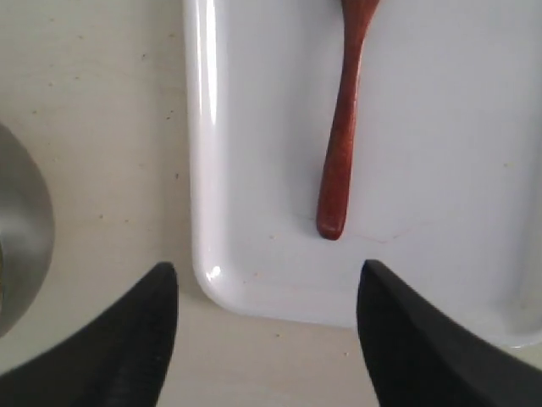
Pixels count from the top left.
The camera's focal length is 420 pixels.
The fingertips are 11.2 cm off the table.
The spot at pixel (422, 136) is 0.0 cm above the table.
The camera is 22.1 cm above the table.
